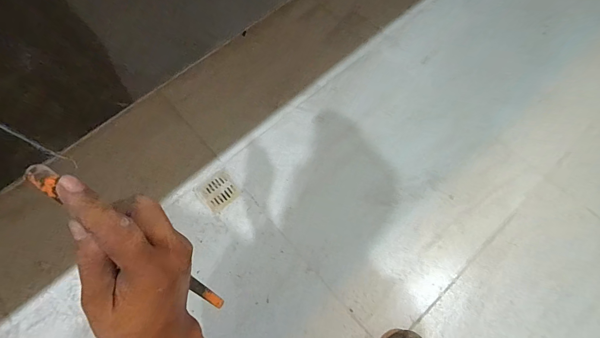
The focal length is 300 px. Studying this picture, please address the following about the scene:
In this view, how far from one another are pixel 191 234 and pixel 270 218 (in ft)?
0.650

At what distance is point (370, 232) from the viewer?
0.731 m

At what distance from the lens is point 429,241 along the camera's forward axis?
734 mm

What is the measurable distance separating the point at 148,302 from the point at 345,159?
670 millimetres

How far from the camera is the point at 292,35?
96.1 cm

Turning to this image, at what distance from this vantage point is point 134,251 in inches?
7.43

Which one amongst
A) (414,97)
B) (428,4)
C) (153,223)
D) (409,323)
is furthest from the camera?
(428,4)

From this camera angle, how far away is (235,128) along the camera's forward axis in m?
0.903

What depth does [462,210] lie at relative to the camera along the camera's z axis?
0.749m

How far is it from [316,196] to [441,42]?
60.9 centimetres

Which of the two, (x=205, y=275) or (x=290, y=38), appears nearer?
(x=205, y=275)

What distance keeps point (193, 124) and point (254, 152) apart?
0.708 feet

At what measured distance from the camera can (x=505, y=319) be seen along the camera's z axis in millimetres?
663

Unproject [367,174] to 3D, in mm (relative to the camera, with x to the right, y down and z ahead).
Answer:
(177, 15, 798)

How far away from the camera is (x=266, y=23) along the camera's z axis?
0.962 m

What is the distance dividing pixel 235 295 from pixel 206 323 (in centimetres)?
9.0

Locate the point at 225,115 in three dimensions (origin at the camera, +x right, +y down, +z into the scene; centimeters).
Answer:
(-22.4, -16.0, 91.3)

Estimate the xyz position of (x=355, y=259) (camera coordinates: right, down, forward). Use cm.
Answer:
(13.1, 21.4, 72.2)

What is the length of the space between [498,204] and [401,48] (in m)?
0.519

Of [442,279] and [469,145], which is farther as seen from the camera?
[469,145]

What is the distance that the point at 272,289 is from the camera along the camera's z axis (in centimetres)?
71.4

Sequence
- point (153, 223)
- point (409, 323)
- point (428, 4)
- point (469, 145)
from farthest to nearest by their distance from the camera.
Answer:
point (428, 4), point (469, 145), point (409, 323), point (153, 223)
